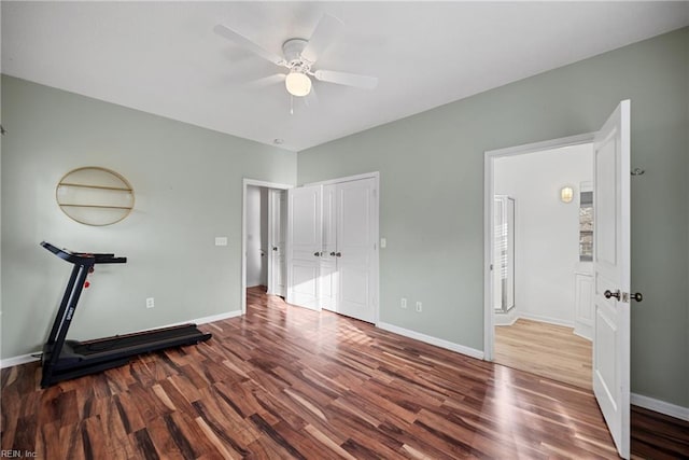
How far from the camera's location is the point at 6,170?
2.62 m

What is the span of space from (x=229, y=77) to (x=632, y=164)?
135 inches

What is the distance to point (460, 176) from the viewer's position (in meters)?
3.06

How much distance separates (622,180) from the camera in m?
1.63

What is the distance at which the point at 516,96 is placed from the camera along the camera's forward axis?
2.69 metres

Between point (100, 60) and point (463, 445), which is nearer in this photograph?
point (463, 445)

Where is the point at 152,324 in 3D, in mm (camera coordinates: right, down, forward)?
(-2383, 1175, 3477)

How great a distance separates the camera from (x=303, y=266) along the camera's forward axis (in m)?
4.79

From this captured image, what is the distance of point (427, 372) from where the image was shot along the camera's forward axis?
2.60 meters

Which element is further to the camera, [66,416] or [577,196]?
[577,196]

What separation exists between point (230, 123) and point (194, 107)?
0.54 metres

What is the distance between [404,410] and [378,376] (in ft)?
1.63

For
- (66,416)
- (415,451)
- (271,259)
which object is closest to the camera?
(415,451)

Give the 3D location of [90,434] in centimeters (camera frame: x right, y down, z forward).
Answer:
(-161, 130, 178)

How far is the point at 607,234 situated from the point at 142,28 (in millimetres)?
3582

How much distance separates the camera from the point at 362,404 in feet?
6.93

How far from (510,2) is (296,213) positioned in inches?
149

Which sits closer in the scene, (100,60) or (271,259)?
(100,60)

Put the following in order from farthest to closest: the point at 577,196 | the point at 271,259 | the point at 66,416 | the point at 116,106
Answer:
the point at 271,259 > the point at 577,196 > the point at 116,106 > the point at 66,416

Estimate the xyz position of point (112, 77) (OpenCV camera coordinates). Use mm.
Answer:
(-2183, -1439, 2639)

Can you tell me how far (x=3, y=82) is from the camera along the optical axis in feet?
8.54

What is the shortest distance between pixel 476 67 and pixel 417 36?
731mm

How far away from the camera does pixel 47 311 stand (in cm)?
283
